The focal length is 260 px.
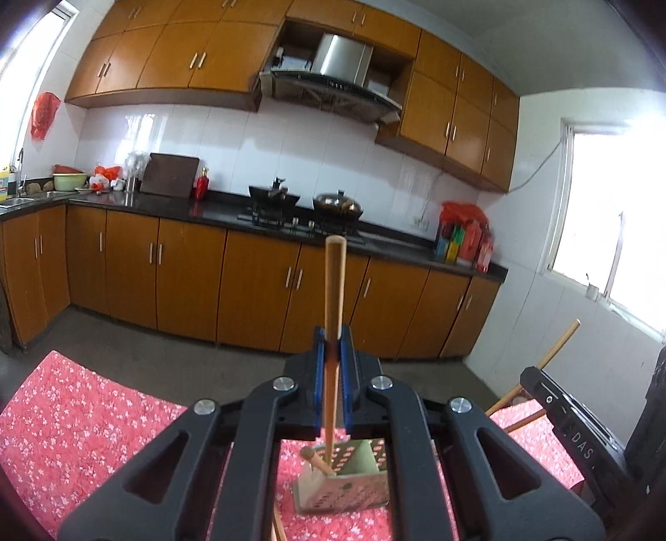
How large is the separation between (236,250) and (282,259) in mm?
238

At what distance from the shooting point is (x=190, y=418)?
0.057 meters

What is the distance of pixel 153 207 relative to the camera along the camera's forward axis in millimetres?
1094

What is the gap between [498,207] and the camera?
178.6 cm

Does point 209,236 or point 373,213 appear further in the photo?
point 373,213

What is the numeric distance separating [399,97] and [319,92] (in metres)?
0.558

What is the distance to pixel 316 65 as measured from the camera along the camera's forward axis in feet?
3.880

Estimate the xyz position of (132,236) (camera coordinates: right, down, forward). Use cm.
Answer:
(-104.6, -18.3, 103.4)

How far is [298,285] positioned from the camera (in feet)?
4.362

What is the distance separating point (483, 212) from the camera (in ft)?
6.399

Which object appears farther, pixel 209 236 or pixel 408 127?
pixel 408 127

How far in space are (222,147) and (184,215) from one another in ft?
2.312

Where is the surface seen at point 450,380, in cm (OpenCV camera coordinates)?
(86.8, 79.3, 160.9)

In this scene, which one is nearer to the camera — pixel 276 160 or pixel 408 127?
pixel 408 127

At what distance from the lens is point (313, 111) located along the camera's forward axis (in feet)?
5.077

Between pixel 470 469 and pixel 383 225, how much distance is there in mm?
1961

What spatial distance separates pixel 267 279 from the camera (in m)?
1.283
